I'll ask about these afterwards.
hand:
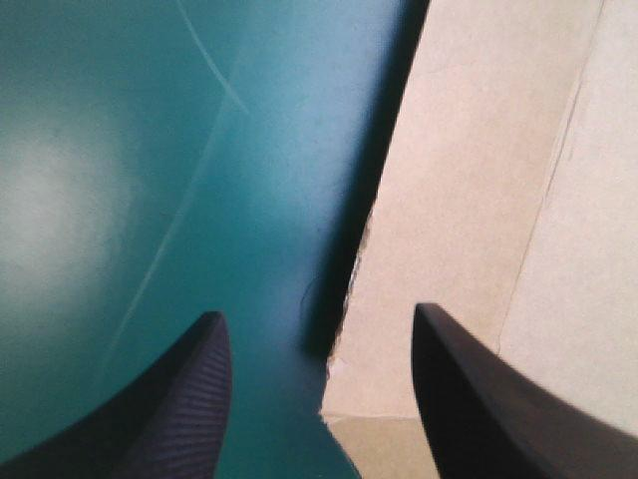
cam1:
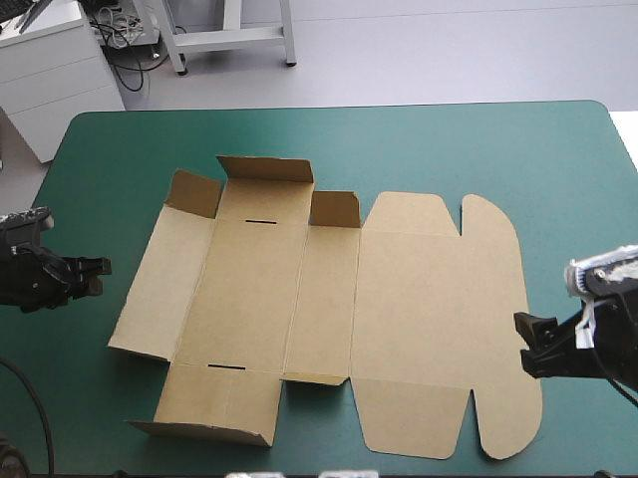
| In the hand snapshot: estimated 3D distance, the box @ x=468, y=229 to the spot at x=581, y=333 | 8.4 centimetres. |
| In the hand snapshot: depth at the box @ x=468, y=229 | 25.4 centimetres. |
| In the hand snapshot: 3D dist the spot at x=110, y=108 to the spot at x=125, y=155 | 2.3 centimetres. |
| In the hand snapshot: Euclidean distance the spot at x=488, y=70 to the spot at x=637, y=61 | 8.2 centimetres. |
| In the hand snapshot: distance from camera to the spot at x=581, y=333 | 26.4 centimetres. |
